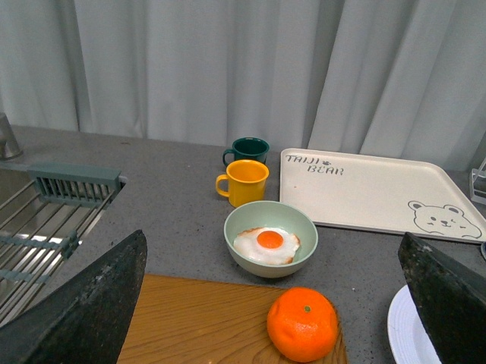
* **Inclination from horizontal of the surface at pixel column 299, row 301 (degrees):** 10
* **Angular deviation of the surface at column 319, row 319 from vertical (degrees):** 72
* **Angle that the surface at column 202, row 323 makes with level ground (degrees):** 1
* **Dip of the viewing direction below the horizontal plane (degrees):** 33
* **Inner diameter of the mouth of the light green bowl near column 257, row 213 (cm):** 12.7
